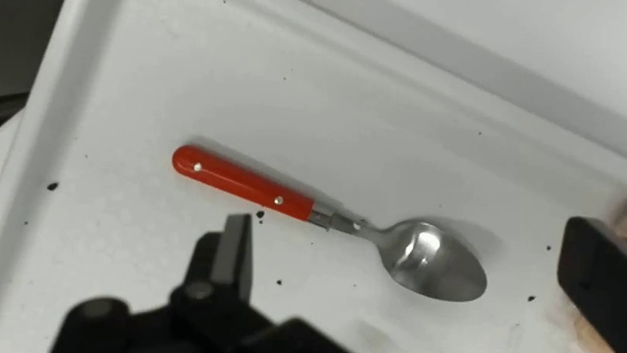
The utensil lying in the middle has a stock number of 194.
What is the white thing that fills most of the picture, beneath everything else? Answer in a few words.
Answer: A white tray-like surface
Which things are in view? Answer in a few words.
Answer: Spoon, white surface, dark specks, black gripper
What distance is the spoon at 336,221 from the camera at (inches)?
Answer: 13.5
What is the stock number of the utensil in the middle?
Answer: The utensil's stock number is 194.
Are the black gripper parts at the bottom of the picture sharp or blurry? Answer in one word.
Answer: Blurry
